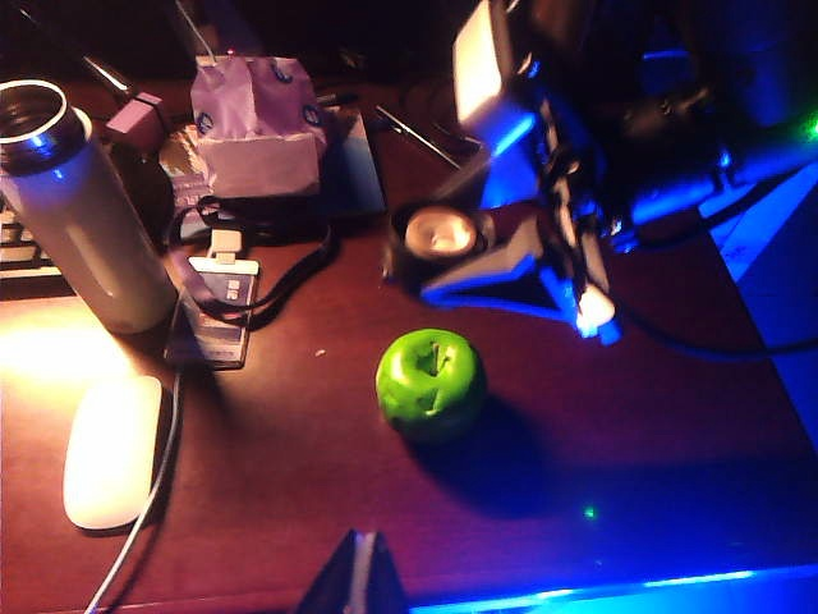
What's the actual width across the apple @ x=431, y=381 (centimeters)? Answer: roughly 7.6cm
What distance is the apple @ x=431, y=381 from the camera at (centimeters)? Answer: Its depth is about 39.5cm.
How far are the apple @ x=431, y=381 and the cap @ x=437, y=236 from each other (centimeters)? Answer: About 11.3cm, straight-line.
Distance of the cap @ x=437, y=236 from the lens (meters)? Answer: Somewhere near 0.328m.
